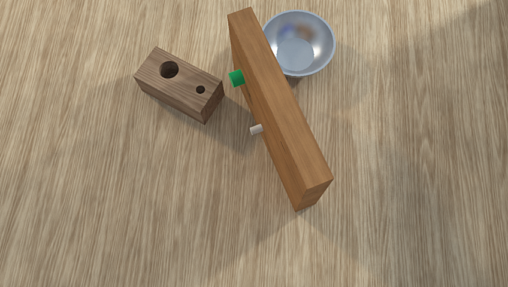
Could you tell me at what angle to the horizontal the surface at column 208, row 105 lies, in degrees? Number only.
89

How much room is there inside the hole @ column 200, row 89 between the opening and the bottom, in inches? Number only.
0.7

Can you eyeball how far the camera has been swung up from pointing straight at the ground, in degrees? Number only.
19

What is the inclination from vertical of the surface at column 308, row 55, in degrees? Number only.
90

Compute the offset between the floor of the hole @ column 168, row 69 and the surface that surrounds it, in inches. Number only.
1.3

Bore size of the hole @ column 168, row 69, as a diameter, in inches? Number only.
1.0

